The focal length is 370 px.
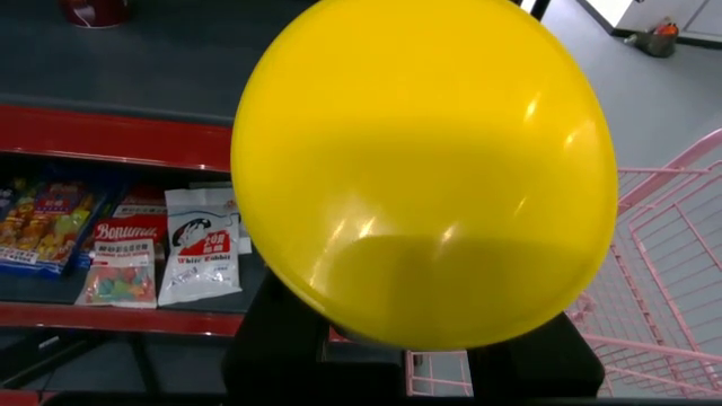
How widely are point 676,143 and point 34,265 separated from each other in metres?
3.03

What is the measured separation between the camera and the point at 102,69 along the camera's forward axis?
0.36 m

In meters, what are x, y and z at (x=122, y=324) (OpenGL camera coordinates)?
(-0.414, -0.209, -0.637)

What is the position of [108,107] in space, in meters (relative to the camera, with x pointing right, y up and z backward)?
(-0.218, 0.084, -0.317)

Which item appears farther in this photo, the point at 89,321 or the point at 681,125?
the point at 681,125

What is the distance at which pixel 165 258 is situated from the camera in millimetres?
674

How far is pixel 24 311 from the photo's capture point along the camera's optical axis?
619mm

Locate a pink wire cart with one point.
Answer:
(677, 259)

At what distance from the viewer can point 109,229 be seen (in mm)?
672

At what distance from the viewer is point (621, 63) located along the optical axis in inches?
109.99

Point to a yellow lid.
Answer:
[423, 169]

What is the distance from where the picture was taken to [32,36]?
15.14 inches

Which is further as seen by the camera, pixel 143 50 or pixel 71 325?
pixel 71 325

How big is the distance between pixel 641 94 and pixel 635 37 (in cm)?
99.1

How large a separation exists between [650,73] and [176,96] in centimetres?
348.2

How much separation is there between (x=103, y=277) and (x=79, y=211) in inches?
6.25

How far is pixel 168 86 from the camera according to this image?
0.35m

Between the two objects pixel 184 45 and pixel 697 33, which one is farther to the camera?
pixel 697 33

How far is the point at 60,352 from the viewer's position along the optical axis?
90.2 cm
